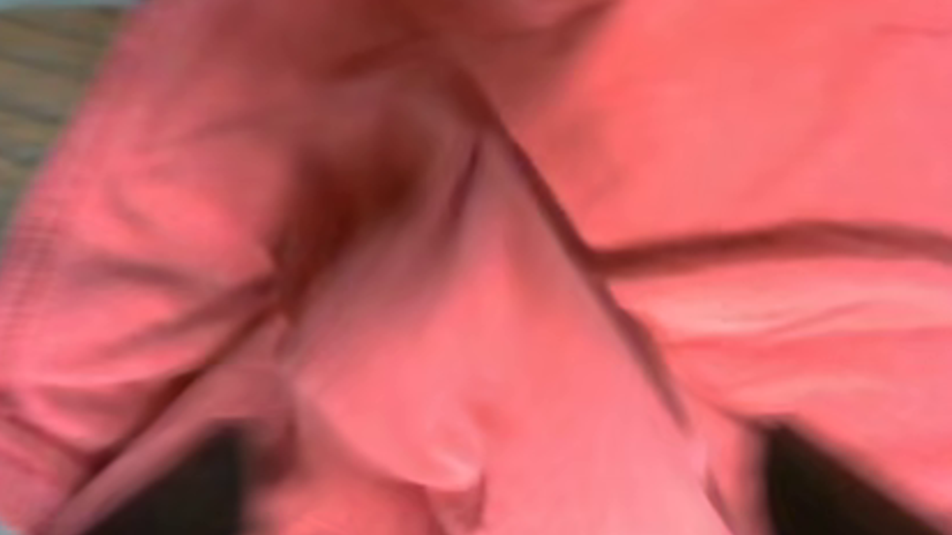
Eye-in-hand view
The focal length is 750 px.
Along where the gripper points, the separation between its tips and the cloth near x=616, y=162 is 5.7 inches.
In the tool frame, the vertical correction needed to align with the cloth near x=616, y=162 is 0.9 inches down.
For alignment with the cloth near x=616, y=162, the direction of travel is right.
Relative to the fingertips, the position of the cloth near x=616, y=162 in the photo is higher.
